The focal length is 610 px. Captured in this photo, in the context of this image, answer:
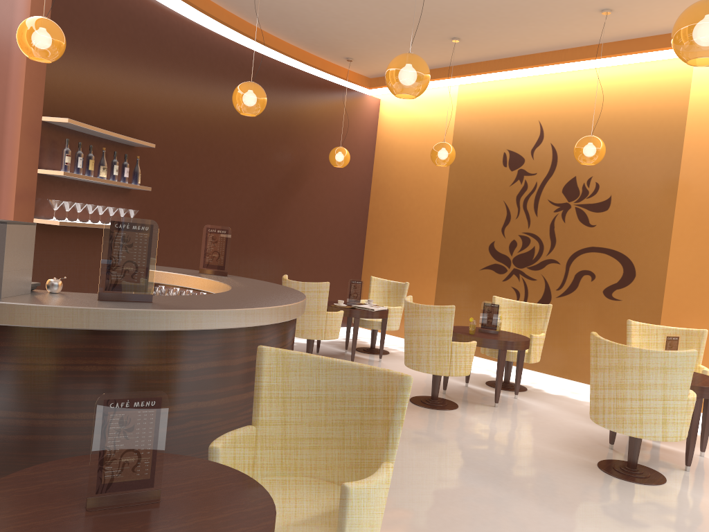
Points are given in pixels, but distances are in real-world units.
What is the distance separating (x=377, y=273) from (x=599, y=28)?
4764 millimetres

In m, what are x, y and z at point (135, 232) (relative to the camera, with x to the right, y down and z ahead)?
(-1.08, -0.17, 3.03)

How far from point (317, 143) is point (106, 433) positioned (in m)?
7.59

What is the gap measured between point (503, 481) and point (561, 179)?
15.0 ft

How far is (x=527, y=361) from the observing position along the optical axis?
22.6 ft

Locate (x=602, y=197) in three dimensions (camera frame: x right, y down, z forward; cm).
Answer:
(294, -82, 727)

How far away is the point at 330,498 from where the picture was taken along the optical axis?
2.51m

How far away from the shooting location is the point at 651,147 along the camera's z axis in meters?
6.90

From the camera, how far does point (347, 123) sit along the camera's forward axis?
371 inches

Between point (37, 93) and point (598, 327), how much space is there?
249 inches

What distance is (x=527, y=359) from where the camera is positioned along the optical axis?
271 inches

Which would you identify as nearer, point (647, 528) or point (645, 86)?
point (647, 528)

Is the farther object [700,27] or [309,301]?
[309,301]

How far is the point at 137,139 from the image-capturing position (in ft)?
20.0

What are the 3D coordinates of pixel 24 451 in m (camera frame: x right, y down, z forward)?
(-1.47, 0.82, 2.73)

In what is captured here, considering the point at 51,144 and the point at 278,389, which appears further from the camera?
the point at 51,144

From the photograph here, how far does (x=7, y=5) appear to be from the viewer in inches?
235

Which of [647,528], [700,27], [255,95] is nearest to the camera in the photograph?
[700,27]

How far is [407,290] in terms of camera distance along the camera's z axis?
27.5ft

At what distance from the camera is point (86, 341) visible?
9.12 ft

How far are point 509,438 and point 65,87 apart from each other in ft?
16.1

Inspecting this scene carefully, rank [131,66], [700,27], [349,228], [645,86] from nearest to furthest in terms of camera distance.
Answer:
[700,27]
[131,66]
[645,86]
[349,228]

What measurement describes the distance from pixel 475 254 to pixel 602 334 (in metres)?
2.03
